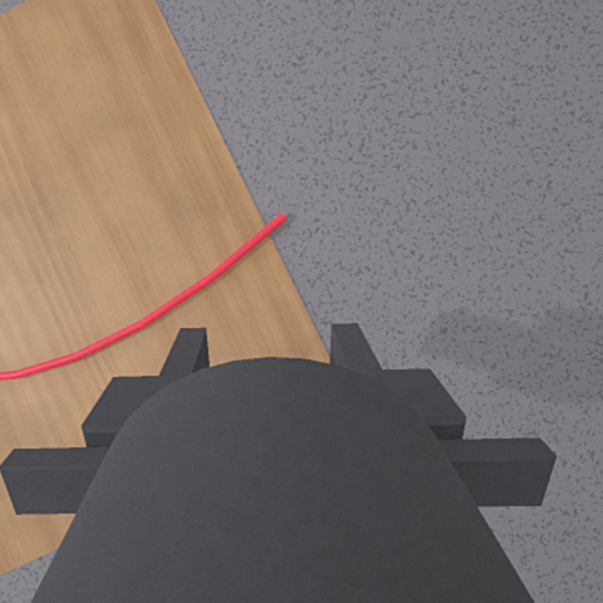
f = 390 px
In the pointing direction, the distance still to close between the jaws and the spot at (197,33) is 14.1 centimeters.
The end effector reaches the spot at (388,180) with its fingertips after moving 6.4 centimeters to the right, 4.7 centimeters up and 10.0 centimeters forward.
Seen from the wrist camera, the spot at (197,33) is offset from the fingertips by 3.9 centimeters to the left.
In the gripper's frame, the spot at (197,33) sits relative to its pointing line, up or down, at 12.2 centimeters up.
